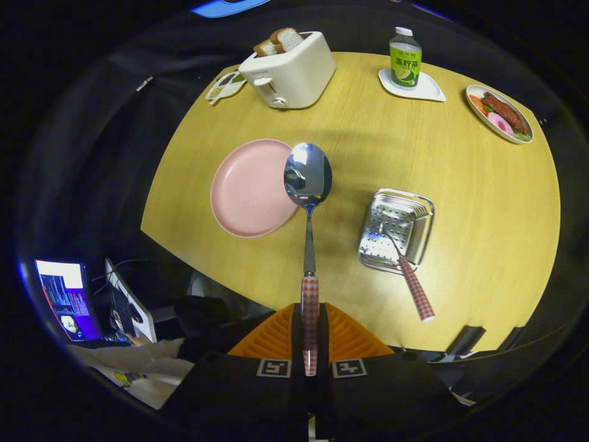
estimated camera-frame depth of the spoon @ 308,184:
17 centimetres
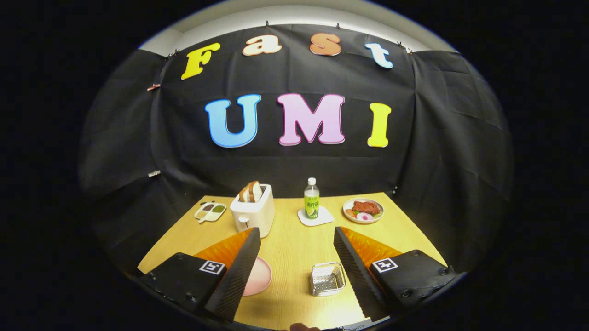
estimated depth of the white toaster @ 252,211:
47 centimetres
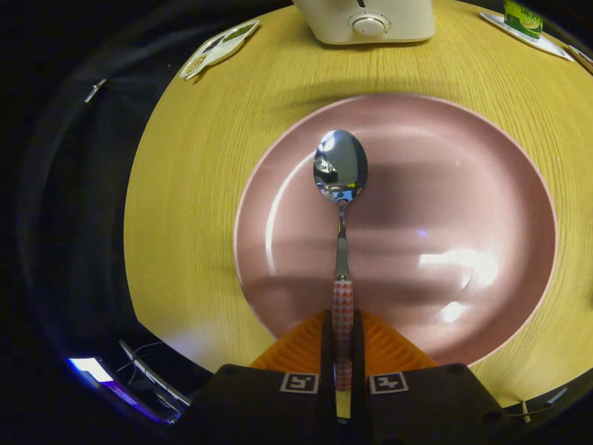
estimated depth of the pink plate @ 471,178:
11 centimetres
